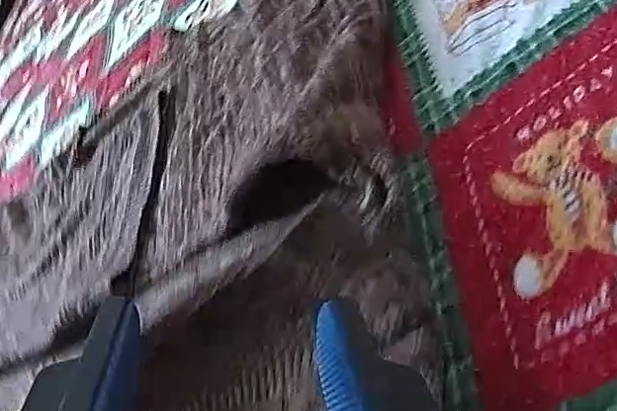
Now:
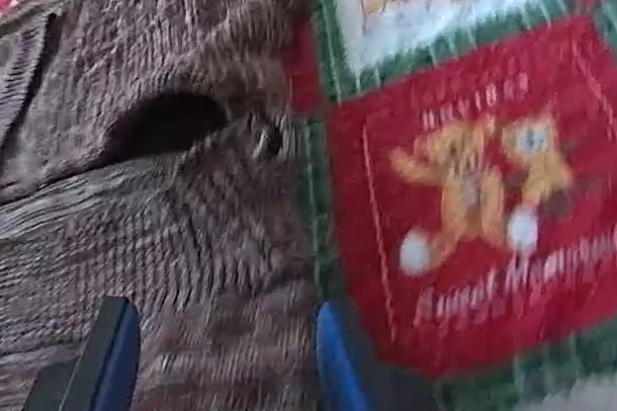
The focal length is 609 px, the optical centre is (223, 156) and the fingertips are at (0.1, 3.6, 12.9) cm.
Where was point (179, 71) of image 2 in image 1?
[278, 138]
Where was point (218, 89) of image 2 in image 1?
[316, 150]
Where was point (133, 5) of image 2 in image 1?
[234, 68]
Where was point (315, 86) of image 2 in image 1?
[412, 121]
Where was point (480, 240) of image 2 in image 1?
[588, 252]
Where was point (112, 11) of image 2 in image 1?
[215, 78]
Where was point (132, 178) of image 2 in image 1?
[259, 245]
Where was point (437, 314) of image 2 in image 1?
[556, 337]
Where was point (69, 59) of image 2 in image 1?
[186, 133]
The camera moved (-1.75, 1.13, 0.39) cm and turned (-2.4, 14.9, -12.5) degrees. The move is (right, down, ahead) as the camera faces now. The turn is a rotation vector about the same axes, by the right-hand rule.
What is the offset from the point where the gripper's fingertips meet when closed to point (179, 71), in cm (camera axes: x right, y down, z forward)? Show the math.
Match in image 1: (278, 138)
Lens distortion: small
With the camera's turn undone = (278, 138) rotated by (2.4, -14.9, 12.5) degrees = (125, 107)
Parallax in x = 125 - 179 = -54 px
Pixels from centre = 125 - 223 = -98 px
Depth = (focal length × move right - pixels from centre × move ahead) / parallax = (609 × (-1.75) - (-98) × 0.39) / (-54) = (-1065.75 - (-38.22)) / (-54) = -1027.53 / (-54) = 19.0 cm
Right of the camera = (x - centre x) × depth / focal length = (179 - 223) × 19.0 / 609 = -1.4 cm
Down from the camera = (y - centre y) × depth / focal length = (71 - 156) × 19.0 / 609 = -2.7 cm
Offset = (right, down, depth) - fingertips = (-1.4, -2.7, 19.0) - (0.1, 3.6, 12.9) = (-1.5, -6.3, 6.1) cm
Between the fingers? no
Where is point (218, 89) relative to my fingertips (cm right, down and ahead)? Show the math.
Match in image 1: (316, 150)
Lens distortion: small
With the camera's turn undone = (316, 150) rotated by (2.4, -14.9, 12.5) degrees = (160, 128)
Parallax in x = 160 - 218 = -58 px
Pixels from centre = 160 - 223 = -63 px
Depth = (focal length × move right - pixels from centre × move ahead) / parallax = (609 × (-1.75) - (-63) × 0.39) / (-58) = (-1065.75 - (-24.57)) / (-58) = -1041.18 / (-58) = 18.0 cm
Right of the camera = (x - centre x) × depth / focal length = (218 - 223) × 18.0 / 609 = -0.1 cm
Down from the camera = (y - centre y) × depth / focal length = (89 - 156) × 18.0 / 609 = -2.0 cm
Offset = (right, down, depth) - fingertips = (-0.1, -2.0, 18.0) - (0.1, 3.6, 12.9) = (-0.2, -5.6, 5.1) cm
Between the fingers? no
